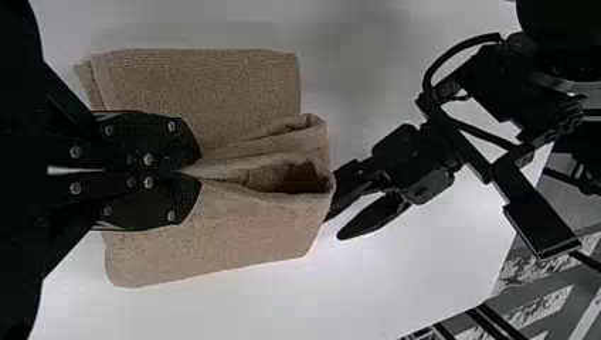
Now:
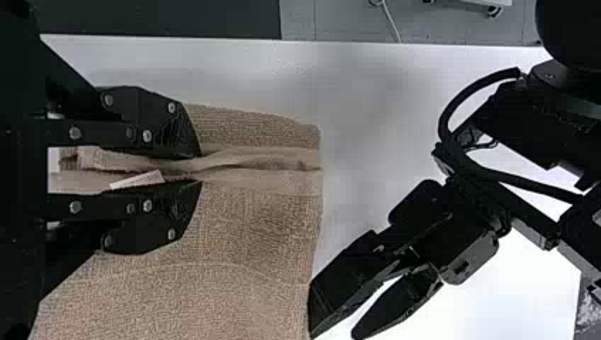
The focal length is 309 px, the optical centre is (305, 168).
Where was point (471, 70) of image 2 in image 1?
[472, 26]
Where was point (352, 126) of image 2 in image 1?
[356, 64]
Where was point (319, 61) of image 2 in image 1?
out of view
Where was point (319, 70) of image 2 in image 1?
[334, 7]
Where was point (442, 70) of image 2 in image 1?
[446, 22]
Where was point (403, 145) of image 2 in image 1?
[398, 87]
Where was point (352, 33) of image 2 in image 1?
out of view
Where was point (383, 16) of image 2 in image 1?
out of view
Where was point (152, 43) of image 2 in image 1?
out of view
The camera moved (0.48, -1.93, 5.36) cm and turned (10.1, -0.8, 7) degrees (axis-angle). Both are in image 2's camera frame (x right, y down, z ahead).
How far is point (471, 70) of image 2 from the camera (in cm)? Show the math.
In image 1: (472, 26)
Lens distortion: small
Without the rotation = (472, 26) rotated by (-10.1, 0.8, -7) degrees = (452, 69)
Parallax in x = 452 - 471 = -19 px
Pixels from centre = 452 - 305 = 147 px
Depth = (focal length · move right - pixels from centre · move ahead) / parallax = (309 · 0.48 - 147 · 5.36) / (-19) = (148.32 - 787.92) / (-19) = -639.6 / (-19) = 33.7 cm
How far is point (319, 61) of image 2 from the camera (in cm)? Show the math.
In image 1: out of view, so can't triangulate
Depth ≈ 26.6 cm
